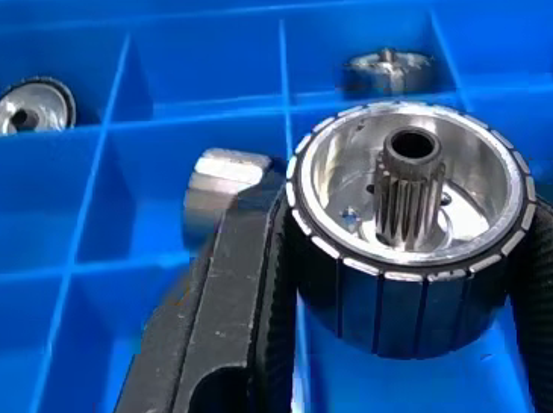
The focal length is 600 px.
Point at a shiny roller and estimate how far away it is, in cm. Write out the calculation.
Position in the image: (408, 226)
Opposite edges: (356, 346), (441, 106)
Span in the image = √((441 − 356)² + (346 − 106)²) = 255 px
Actual span ≈ 3.8 cm
Depth = focal length × actual span / span in the image = 600 × 3.8 / 255 = 8.9 cm
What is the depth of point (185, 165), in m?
0.175
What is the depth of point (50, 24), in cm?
18.4
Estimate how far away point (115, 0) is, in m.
0.182
